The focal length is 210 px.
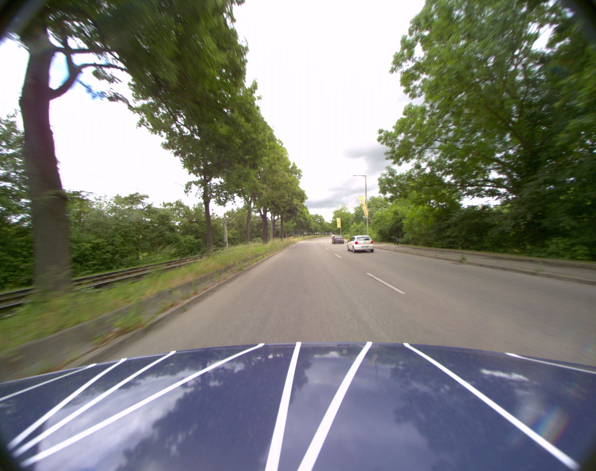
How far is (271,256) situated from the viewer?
16.1m

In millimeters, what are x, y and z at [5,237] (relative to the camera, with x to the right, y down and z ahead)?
(-17850, -29, 12712)

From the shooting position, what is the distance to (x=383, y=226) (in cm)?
2698

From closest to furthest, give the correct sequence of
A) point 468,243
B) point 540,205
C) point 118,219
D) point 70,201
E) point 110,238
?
point 70,201
point 540,205
point 468,243
point 110,238
point 118,219

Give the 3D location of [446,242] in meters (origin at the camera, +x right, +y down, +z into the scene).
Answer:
(11.65, 0.39, 16.52)

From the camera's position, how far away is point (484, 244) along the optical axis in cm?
1287

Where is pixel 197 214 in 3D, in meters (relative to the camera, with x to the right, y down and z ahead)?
(-16.97, -3.93, 34.92)

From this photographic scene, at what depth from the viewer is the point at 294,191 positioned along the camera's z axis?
68.1ft

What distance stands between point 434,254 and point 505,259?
3166 mm

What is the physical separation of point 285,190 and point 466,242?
16.4m

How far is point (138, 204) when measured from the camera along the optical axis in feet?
78.9

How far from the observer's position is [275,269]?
10662 mm

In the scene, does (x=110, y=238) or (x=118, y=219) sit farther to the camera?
(x=118, y=219)

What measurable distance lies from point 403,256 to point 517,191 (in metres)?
7.11

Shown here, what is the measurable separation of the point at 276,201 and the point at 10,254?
1904 cm

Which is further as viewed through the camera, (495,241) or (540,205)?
(495,241)

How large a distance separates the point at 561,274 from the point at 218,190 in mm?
15350

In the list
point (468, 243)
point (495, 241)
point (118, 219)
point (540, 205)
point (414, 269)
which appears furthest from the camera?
point (118, 219)

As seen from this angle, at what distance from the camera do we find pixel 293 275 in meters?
8.74

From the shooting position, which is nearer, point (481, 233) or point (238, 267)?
point (238, 267)

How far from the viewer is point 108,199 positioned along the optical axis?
64.2 ft

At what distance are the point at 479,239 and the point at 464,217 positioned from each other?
160 centimetres

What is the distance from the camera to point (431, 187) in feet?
53.4
